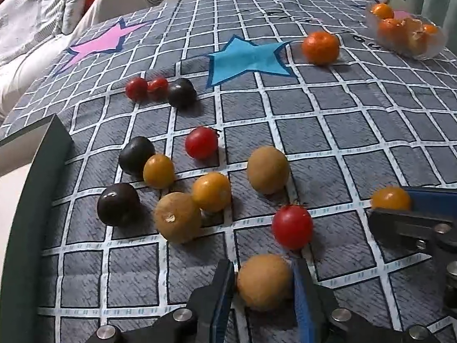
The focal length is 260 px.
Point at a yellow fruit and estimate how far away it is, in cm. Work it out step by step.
Pixel: (212, 194)
Opposite edges: (204, 175), (221, 210)
Apparent span = √((221 - 204)² + (210 - 175)²) = 39 px
Real span ≈ 2.1 cm
Distance = focal length × real span / apparent span = 260 × 2.1 / 39 = 14.0 cm
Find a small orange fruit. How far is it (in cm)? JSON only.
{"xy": [321, 46], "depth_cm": 21.6}
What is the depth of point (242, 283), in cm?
10.7
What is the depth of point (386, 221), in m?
0.120
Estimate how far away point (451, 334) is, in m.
0.101
